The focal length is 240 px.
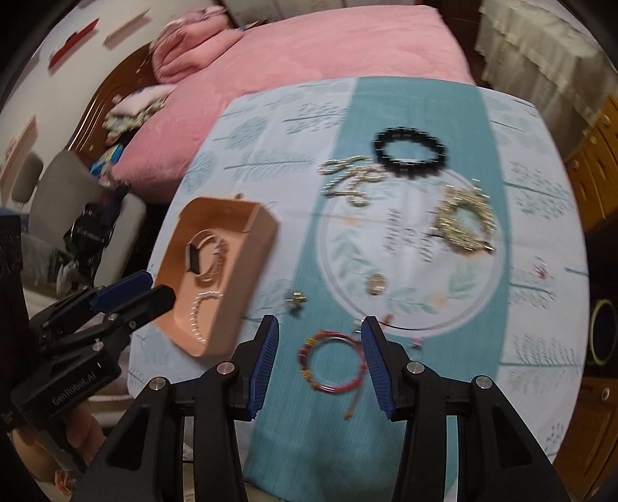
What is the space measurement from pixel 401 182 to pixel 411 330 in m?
0.166

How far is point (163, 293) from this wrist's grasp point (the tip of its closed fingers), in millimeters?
108

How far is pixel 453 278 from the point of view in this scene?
0.683 ft

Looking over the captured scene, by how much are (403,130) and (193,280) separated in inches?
13.90

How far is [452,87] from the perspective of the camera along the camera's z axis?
0.921 ft

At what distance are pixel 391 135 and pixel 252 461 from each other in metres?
0.450

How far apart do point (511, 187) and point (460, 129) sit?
0.368 ft

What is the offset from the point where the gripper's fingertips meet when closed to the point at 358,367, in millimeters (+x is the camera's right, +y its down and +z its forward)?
(36, 61, 81)

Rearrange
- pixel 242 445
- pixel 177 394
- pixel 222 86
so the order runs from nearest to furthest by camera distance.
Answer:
pixel 177 394, pixel 242 445, pixel 222 86

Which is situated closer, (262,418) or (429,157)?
(262,418)

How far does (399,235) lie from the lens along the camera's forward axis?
0.237 m

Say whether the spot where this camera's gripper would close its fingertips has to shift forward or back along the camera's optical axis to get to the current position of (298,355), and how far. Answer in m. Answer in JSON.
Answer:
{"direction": "forward", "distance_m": 0.100}

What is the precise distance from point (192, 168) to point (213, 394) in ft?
1.465

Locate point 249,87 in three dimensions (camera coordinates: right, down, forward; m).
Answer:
(-0.266, -0.680, 0.685)

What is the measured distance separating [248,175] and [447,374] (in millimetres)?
359

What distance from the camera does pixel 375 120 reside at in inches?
11.64

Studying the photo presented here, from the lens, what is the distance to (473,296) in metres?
0.197

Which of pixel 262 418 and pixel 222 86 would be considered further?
pixel 222 86

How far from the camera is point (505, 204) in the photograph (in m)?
0.209

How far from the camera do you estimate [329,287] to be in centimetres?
24.2

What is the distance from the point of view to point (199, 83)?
3.039 feet

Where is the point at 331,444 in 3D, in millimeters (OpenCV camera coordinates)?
(13, 182, 190)

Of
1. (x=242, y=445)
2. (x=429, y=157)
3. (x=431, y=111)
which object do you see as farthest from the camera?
(x=431, y=111)

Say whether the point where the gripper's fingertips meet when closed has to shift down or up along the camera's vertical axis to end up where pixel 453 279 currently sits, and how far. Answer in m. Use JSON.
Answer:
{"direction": "up", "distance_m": 0.023}

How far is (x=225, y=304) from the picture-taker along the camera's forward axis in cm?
22.8

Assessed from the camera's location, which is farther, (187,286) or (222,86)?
(222,86)

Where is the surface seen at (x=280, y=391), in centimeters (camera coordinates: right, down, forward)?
(-4.0, 13.2, 22.2)
